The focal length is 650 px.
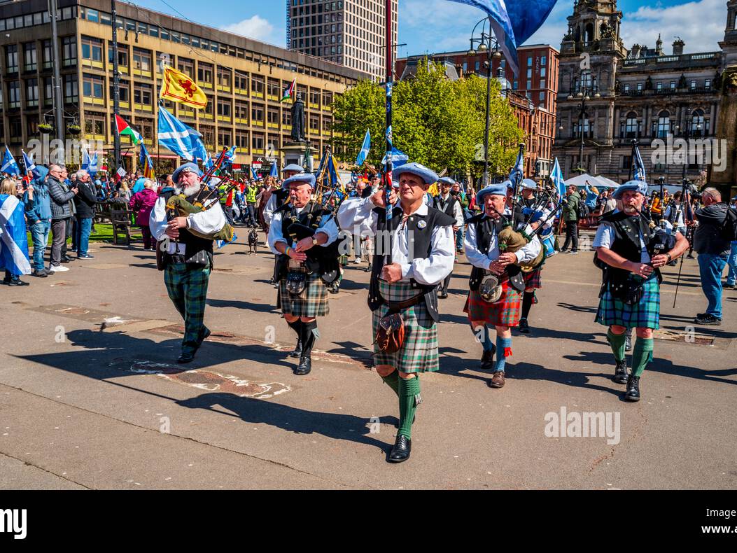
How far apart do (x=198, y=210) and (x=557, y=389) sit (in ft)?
13.7

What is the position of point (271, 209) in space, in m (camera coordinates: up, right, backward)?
(0.76, -1.10, -7.41)

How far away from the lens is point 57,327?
8.67 m

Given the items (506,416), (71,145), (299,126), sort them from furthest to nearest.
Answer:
(71,145) → (299,126) → (506,416)

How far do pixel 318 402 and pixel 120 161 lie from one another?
24893 mm

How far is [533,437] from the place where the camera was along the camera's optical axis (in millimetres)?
5200

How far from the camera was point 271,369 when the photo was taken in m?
7.02

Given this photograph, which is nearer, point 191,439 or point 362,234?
point 191,439

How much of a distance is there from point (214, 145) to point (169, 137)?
56.0m

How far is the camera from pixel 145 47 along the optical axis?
5998cm

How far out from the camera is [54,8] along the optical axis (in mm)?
20534

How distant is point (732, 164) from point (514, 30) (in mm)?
17167

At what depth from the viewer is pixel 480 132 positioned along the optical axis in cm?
5281

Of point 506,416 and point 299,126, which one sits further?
point 299,126

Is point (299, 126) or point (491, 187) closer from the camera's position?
point (491, 187)

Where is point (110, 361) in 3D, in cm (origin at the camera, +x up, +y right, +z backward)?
(-92, -279, -710)

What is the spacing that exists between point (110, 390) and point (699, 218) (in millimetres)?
8968

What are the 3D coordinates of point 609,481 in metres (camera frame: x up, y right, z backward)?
(-1.40, 1.64, -4.41)

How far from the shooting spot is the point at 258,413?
5.64 m

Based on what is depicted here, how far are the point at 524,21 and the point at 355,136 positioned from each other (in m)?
47.1

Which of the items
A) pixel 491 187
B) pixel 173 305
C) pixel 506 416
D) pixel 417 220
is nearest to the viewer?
pixel 417 220

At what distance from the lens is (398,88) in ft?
168

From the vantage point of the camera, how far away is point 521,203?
960 centimetres
